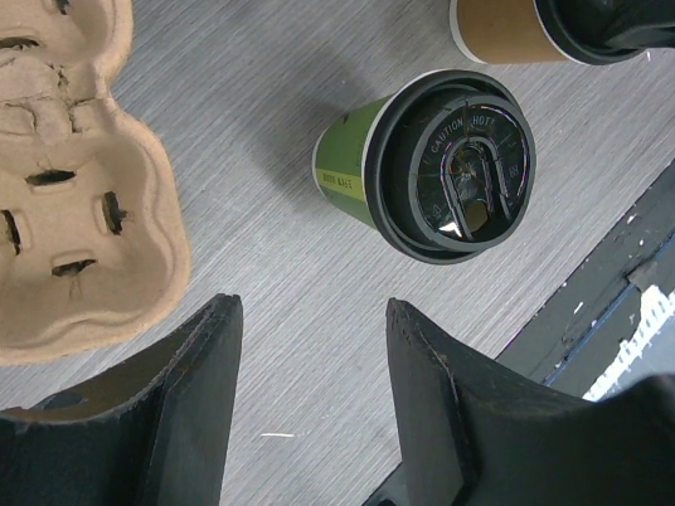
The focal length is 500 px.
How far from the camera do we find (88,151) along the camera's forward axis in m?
0.23

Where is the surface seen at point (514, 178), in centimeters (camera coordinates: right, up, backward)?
(8.2, 3.5, -23.0)

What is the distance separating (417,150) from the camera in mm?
202

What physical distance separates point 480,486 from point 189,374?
52 millimetres

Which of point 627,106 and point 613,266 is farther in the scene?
point 613,266

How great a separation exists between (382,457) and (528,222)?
219mm

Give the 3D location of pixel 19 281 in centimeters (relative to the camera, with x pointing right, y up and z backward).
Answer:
(-15.2, -1.4, -23.1)

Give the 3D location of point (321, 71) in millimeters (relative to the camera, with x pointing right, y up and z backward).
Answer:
(-10, 115, -310)

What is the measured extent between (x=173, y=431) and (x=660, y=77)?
1.632 ft

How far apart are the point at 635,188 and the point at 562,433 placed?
1.538 ft

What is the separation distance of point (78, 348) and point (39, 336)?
0.054 ft

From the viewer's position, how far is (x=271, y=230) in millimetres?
317

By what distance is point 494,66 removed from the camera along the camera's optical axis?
0.36m

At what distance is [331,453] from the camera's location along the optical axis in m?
0.37

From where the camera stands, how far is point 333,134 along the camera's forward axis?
280 mm

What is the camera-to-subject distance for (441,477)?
0.281 feet

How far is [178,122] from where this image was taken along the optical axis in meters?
0.28

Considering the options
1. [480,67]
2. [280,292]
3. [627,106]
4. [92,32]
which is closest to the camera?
[92,32]

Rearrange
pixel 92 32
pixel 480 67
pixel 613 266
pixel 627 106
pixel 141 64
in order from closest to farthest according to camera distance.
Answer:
pixel 92 32, pixel 141 64, pixel 480 67, pixel 627 106, pixel 613 266

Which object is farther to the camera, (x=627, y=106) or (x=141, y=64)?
(x=627, y=106)

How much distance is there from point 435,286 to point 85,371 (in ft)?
0.80

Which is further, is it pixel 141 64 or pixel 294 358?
pixel 294 358

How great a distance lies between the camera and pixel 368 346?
0.36 m
